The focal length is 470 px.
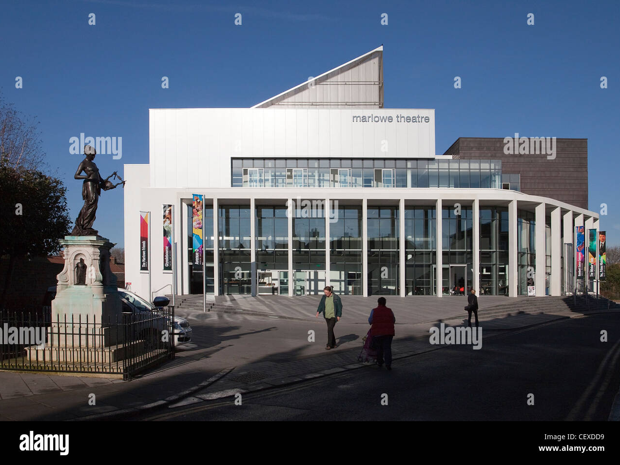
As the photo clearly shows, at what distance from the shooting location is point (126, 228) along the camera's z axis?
145 ft

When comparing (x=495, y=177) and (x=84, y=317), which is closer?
(x=84, y=317)

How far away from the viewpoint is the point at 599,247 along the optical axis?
132 feet

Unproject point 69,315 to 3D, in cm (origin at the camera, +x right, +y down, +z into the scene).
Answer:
(-550, 190, 1082)

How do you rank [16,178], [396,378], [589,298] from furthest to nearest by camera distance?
[589,298] > [16,178] > [396,378]

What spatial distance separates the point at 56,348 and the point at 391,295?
3017cm

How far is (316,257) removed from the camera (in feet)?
126

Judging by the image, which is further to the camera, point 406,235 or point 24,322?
point 406,235

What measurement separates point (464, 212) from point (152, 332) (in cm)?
3190

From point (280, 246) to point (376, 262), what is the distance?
311 inches

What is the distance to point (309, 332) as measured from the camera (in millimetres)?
17297

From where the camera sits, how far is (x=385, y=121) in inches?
1589

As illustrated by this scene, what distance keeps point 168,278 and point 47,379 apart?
2793cm

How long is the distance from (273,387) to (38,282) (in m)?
24.7

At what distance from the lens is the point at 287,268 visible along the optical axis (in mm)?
38446

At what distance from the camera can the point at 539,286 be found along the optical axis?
37986 mm

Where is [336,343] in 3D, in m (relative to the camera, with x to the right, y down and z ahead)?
(0.84, 3.56, 15.15)

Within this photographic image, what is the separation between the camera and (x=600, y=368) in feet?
37.4

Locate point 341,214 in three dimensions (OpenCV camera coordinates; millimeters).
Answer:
(2628, -1506, 38802)

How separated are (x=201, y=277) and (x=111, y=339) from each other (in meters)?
27.0

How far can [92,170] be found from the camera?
463 inches

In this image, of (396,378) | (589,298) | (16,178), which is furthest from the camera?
(589,298)

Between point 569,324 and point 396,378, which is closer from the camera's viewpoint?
point 396,378
